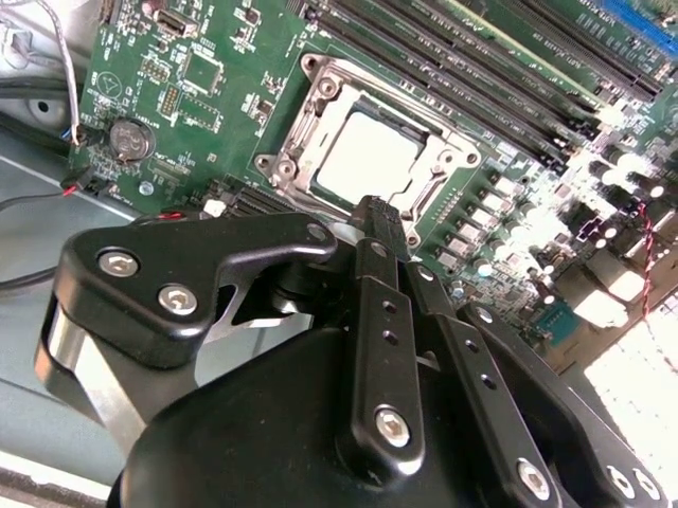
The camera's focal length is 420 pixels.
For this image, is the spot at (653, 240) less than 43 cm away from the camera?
yes

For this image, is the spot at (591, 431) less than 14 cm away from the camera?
yes

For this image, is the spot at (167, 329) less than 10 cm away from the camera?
yes

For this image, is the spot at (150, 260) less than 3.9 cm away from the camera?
no

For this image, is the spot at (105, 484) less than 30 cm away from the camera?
yes

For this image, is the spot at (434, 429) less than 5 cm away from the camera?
no

